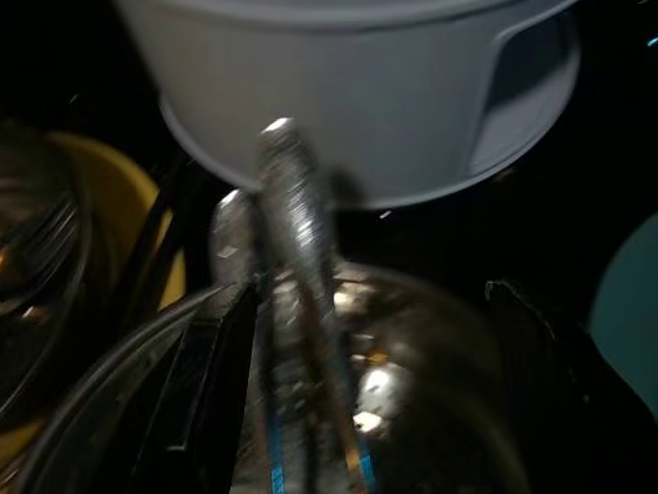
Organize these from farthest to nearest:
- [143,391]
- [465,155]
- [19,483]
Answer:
[465,155]
[19,483]
[143,391]

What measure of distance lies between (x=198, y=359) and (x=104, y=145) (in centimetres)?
23.6

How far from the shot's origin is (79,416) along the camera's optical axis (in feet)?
0.519

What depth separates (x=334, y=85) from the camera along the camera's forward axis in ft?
0.537

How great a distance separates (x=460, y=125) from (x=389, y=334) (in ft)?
0.253

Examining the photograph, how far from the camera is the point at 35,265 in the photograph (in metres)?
0.197

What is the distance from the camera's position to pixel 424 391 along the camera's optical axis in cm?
17.8

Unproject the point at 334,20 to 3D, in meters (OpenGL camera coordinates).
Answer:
(0.002, 0.065, -0.143)

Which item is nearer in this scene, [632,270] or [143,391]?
[143,391]

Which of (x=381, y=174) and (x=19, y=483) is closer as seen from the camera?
(x=19, y=483)

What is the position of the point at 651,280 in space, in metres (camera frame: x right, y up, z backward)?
(0.137, -0.014, -0.210)

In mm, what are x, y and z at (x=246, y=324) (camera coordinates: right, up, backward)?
(-16, -15, -98)

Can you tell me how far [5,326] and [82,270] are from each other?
3.3cm

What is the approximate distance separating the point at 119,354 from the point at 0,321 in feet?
0.191

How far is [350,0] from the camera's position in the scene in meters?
0.137

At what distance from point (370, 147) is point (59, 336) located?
0.133 metres

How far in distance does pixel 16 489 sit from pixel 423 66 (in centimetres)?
17.2

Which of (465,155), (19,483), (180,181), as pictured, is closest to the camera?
(19,483)

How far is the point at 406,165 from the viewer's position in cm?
19.2

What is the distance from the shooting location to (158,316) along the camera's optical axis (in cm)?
17.4

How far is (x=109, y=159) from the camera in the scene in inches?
10.14

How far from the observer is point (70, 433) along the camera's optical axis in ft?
0.510
